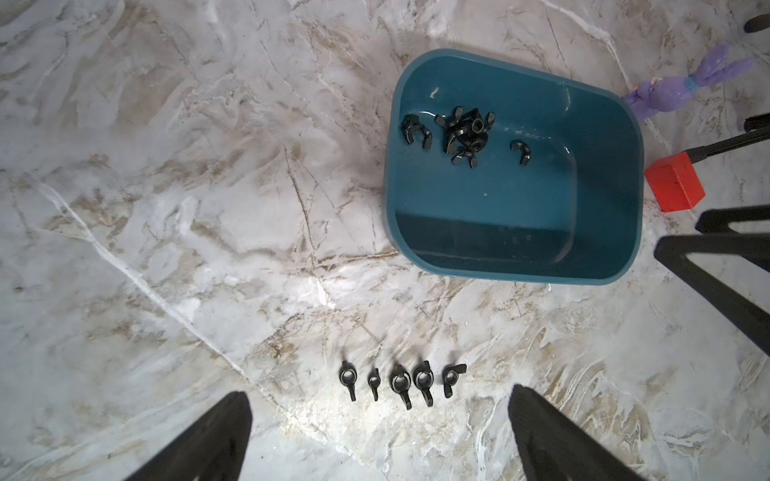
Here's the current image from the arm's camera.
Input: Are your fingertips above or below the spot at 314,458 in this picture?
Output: In the picture, the fingertips are above the spot at 314,458.
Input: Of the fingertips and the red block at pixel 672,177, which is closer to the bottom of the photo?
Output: The fingertips are nearer the bottom of the photo than the red block at pixel 672,177.
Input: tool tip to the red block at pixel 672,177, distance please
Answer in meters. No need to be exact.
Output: My estimate: 0.42 meters.
